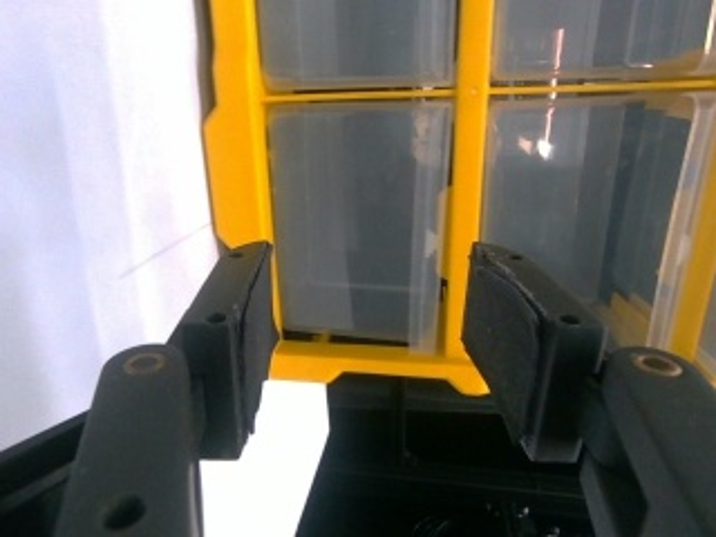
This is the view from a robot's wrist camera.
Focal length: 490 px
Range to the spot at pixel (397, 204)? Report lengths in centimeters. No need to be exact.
approximately 22 cm
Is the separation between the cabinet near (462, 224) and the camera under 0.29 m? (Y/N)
Y
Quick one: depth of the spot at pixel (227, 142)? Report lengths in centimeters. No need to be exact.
approximately 21 cm
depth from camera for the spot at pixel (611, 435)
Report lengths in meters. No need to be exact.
approximately 0.07 m
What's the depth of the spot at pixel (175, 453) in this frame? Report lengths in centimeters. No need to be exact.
approximately 5 cm
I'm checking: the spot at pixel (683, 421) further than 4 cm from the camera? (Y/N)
Y
